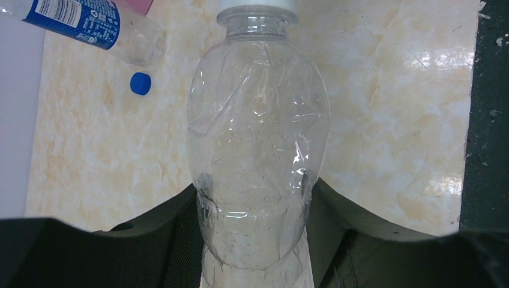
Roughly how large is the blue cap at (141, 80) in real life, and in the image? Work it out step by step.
True size ~ 2.9 cm
Edges: (137, 93), (144, 73)
Apparent size = sqrt((144 - 137)**2 + (93 - 73)**2) = 21 px
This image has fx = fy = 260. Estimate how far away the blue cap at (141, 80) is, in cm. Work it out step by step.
Depth = focal length * true size / apparent size = 260 * 2.9 / 21 = 35.9 cm
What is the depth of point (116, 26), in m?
0.283
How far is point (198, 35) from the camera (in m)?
0.316
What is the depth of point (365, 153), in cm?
21.4
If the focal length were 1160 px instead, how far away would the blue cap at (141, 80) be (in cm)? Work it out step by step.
Depth = focal length * true size / apparent size = 1160 * 2.9 / 21 = 160.2 cm
